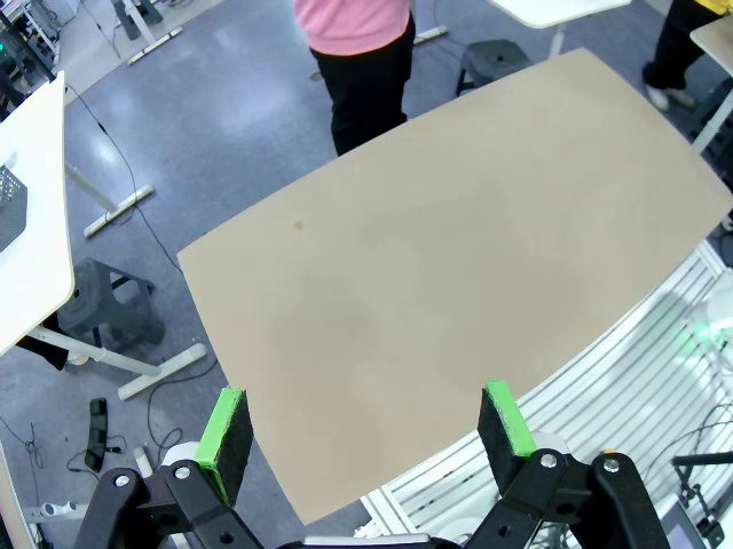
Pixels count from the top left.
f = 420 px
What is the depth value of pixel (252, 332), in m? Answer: Estimated at 0.745 m.
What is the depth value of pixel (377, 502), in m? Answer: Estimated at 0.736 m.
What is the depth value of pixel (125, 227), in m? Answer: Estimated at 1.985 m.
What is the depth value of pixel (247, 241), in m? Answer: Estimated at 0.815 m.
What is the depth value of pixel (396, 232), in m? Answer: Estimated at 0.783 m.
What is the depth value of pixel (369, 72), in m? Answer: Estimated at 0.961 m.
